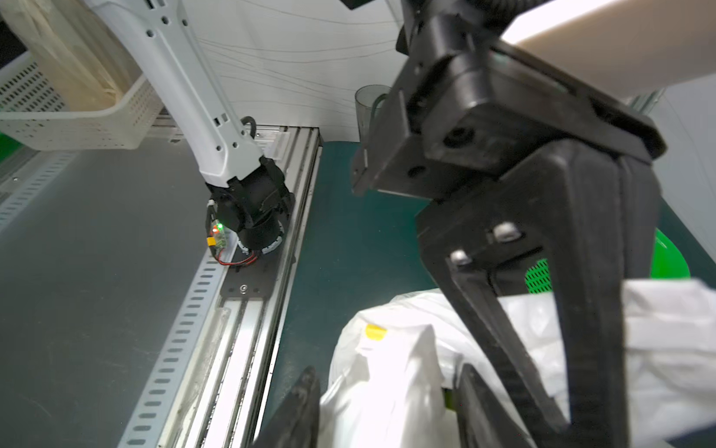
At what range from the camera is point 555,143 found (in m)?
0.063

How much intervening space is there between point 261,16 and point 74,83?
1.297 ft

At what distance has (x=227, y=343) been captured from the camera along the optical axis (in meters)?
0.412

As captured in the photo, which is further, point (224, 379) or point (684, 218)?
point (684, 218)

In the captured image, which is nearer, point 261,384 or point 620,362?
point 620,362

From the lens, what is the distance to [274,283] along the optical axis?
18.09 inches

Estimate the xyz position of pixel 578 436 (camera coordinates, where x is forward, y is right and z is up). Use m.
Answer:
(0.066, 0.052, -0.047)

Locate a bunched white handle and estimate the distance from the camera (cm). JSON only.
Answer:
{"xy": [688, 345], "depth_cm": 5.6}

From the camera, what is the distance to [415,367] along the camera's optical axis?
0.088m

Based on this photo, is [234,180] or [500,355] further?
[234,180]

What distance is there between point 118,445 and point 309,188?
0.420m

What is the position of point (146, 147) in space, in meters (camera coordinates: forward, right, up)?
(0.691, -0.464, 0.159)

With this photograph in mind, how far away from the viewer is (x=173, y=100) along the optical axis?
309 millimetres

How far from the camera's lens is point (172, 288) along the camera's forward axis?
46.9cm

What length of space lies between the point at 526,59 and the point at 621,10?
19 mm

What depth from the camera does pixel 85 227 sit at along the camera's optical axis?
21.71 inches

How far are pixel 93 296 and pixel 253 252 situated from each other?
0.749ft

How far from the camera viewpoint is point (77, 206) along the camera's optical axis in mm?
584
